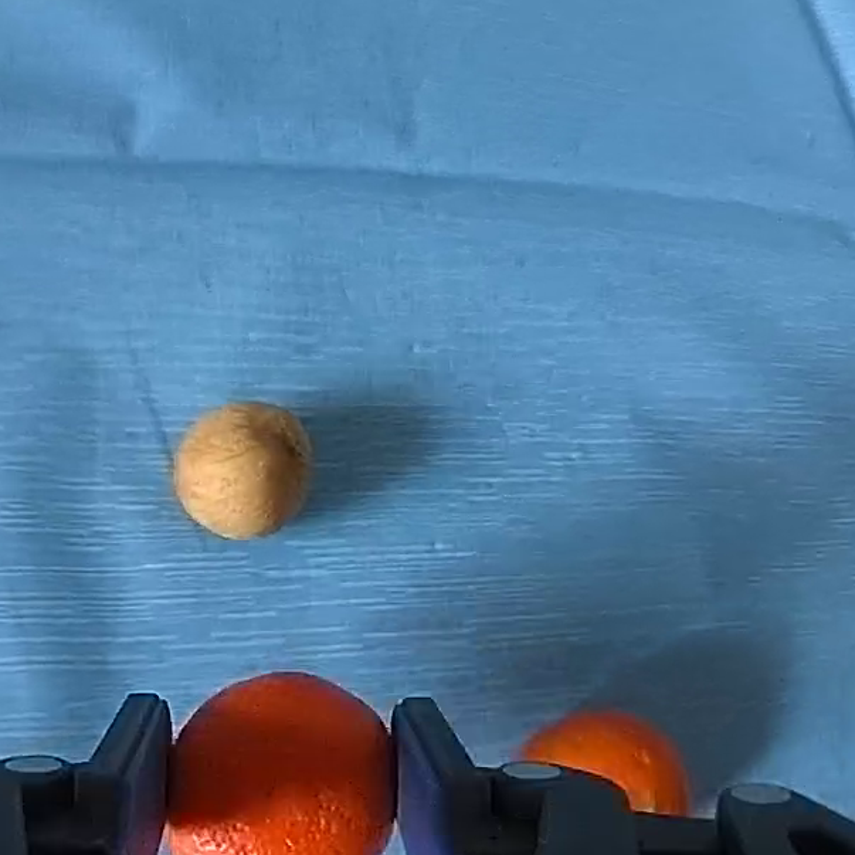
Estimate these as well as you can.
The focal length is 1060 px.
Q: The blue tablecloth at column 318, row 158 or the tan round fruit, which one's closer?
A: The nearer one is the tan round fruit.
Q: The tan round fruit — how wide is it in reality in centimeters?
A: Close to 2.6cm.
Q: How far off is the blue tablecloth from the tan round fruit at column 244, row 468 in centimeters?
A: The distance is about 8.6cm.
